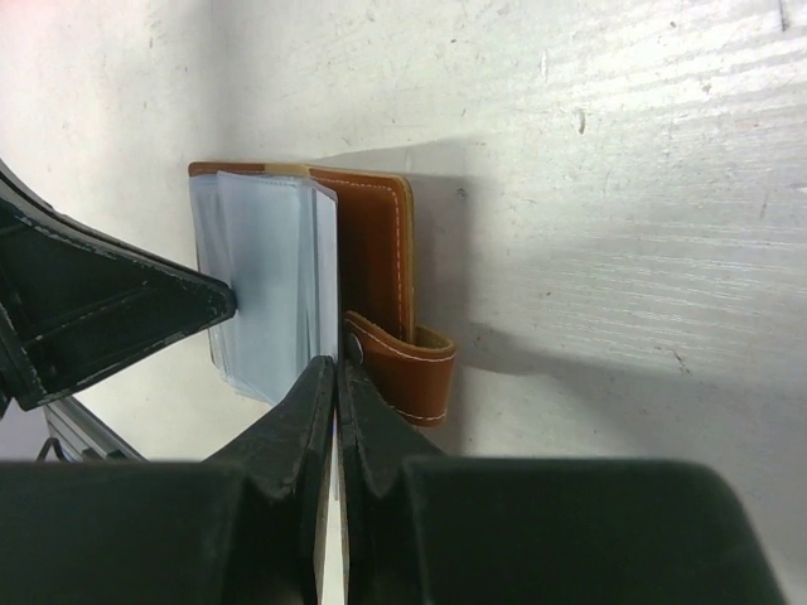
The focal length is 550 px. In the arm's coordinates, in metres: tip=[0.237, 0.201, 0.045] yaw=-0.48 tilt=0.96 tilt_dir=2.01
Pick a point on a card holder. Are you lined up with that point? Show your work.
Card holder: at (410, 352)
Spot straight below the gripper: (402, 341)
Offset right in the picture: about 0.014 m
Offset up in the picture: about 0.005 m, ignoring height (the point only appears below the landing spot because of the viewpoint)
Picture right, in the arm's axes = (cos(yaw), sin(yaw)) = (cos(-0.48), sin(-0.48)) = (0.887, -0.462)
Picture up, in the arm's axes = (-sin(yaw), cos(yaw)) = (0.462, 0.887)
Move = offset right * picture right + offset up * picture up = 0.014 * (0.887, -0.462) + 0.005 * (0.462, 0.887) = (0.015, -0.002) m
Goal = tip + move = (0.237, 0.201) + (0.015, -0.002) = (0.252, 0.199) m
Length of the move = sqrt(0.015^2 + (-0.002)^2) = 0.015 m
Lined up (within 0.02 m)? 0.015 < 0.02, so yes
